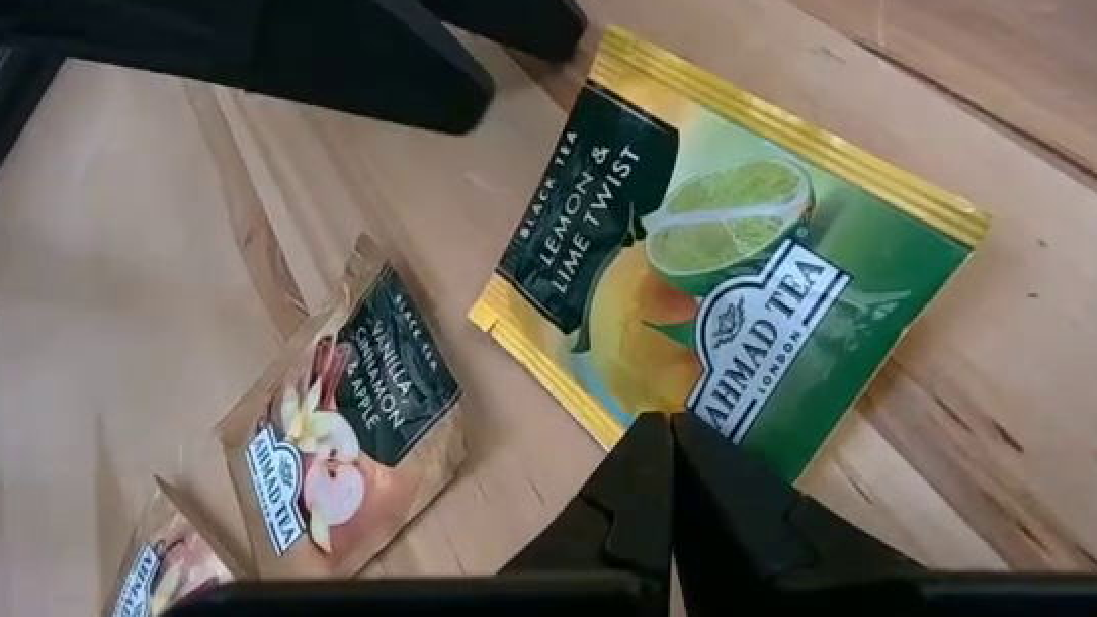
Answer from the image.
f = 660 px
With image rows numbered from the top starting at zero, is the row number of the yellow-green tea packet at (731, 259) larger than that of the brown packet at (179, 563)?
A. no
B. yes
A

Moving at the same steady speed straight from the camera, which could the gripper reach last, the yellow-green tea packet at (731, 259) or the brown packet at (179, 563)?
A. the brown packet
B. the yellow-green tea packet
A

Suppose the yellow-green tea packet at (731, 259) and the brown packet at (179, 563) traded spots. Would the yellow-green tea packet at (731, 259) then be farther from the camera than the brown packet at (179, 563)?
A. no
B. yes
B

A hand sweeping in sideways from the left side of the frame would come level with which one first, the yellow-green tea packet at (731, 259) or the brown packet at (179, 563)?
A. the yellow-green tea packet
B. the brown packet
B

